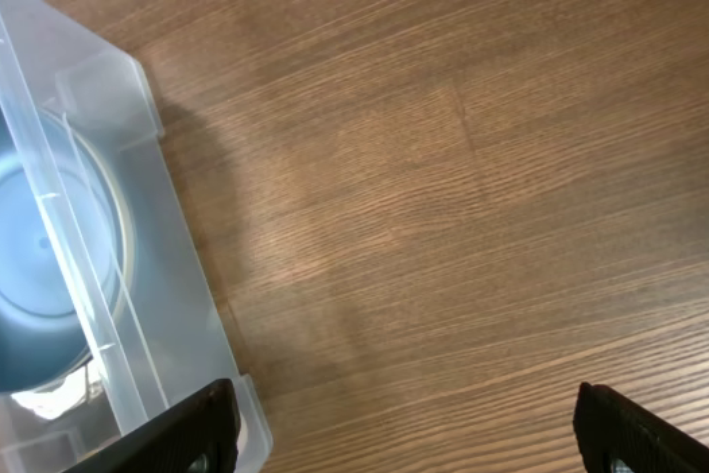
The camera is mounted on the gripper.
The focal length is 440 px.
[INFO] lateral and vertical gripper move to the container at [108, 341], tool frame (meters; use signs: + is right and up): [-0.162, -0.071]
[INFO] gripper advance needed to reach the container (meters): 0.111
